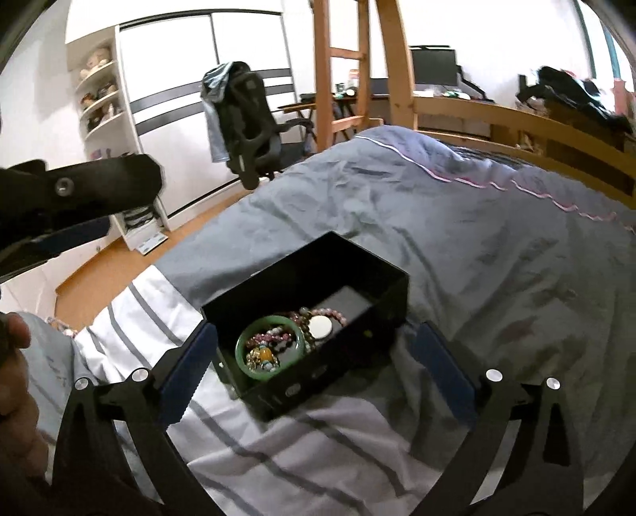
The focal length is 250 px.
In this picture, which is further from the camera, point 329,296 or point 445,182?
point 445,182

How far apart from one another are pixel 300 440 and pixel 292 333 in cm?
12.1

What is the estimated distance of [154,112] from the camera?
4.534 ft

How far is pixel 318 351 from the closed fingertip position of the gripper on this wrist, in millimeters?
57

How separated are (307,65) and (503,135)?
2.08 m

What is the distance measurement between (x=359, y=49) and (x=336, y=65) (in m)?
1.65

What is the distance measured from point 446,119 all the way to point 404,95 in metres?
1.23

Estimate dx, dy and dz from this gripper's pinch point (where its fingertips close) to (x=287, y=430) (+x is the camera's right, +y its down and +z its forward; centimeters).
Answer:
(-2.4, 9.6, 2.3)

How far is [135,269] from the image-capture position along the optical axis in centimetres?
145.3

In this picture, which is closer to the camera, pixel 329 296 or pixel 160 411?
pixel 160 411

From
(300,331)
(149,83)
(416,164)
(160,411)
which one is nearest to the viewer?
(160,411)

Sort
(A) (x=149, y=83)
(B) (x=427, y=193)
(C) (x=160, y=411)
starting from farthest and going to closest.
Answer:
(A) (x=149, y=83)
(B) (x=427, y=193)
(C) (x=160, y=411)

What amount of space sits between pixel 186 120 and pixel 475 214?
2.17m

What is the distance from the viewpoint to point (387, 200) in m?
0.42

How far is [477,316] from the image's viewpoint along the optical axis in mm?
216

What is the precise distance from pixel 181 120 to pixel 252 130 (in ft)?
2.80

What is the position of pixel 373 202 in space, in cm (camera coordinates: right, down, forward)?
(9.1, -9.0, 39.6)

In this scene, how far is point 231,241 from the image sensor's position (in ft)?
1.15

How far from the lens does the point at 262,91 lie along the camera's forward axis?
114.4 cm

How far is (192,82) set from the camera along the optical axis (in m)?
1.51

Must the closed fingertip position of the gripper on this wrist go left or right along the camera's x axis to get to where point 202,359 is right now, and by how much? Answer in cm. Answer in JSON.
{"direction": "left", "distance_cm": 4.9}

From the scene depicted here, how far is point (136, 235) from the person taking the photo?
1.72 m

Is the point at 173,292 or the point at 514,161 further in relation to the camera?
the point at 514,161

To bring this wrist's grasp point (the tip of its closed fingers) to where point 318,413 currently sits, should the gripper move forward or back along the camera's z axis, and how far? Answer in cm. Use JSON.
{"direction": "forward", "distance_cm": 3.0}

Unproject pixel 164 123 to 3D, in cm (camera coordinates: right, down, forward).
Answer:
(-124.6, -108.2, 148.9)

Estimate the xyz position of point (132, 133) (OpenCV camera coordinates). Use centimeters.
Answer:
(-143.9, -95.9, 131.2)

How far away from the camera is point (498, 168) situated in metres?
0.46
